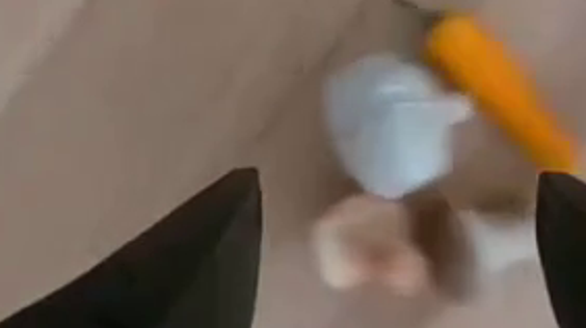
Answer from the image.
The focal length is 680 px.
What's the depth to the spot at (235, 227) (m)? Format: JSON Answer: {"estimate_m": 0.088}
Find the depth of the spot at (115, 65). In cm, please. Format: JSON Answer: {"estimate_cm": 20.2}
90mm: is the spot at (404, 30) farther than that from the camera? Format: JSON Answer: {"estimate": true}
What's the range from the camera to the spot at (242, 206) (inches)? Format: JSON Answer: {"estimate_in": 3.6}
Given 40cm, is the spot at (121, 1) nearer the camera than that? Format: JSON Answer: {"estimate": true}
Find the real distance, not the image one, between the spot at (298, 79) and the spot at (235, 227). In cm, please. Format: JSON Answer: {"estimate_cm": 11.0}
